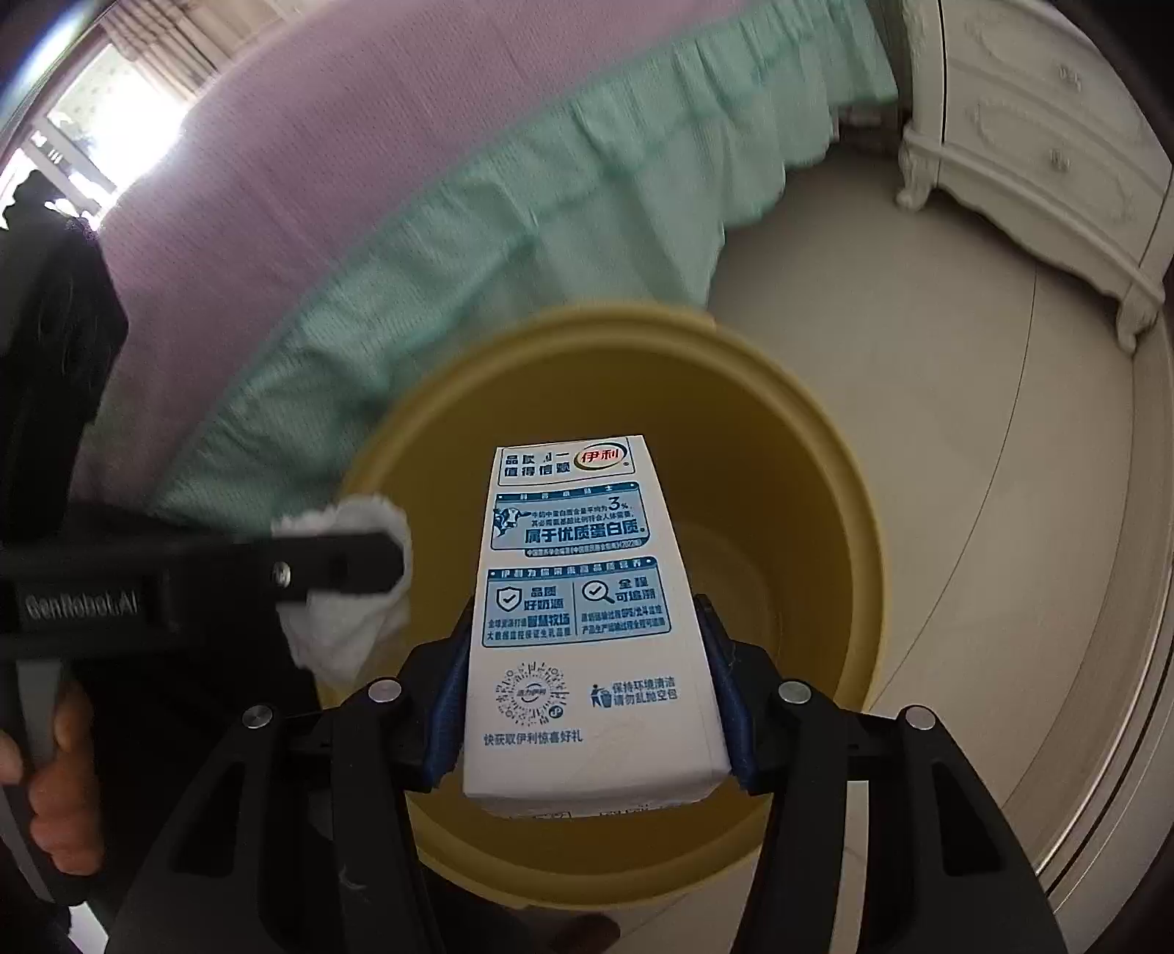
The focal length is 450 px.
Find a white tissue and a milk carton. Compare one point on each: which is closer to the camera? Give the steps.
White tissue: pixel (332, 634), depth: about 9.8 cm
Milk carton: pixel (593, 707), depth: about 7.6 cm
Comparison: 7.6 < 9.8
Answer: milk carton
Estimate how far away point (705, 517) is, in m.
0.401
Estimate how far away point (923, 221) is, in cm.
44.5
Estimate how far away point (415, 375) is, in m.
0.259
